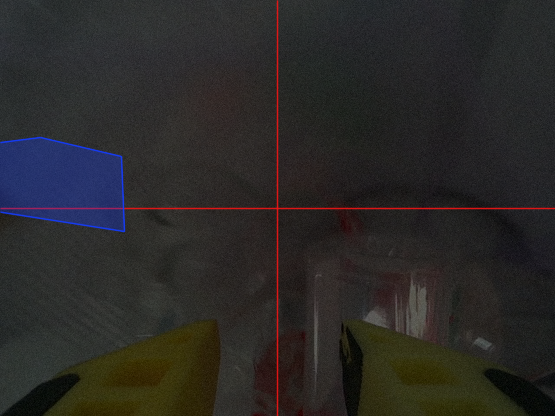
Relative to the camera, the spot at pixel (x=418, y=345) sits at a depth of seven centimetres.
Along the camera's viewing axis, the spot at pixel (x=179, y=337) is eight centimetres out.
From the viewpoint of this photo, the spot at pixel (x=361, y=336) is eight centimetres away.
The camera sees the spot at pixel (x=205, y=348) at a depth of eight centimetres.
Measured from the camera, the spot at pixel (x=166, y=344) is eight centimetres away.
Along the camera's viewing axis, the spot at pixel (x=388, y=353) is seven centimetres out.
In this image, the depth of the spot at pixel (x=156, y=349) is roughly seven centimetres.
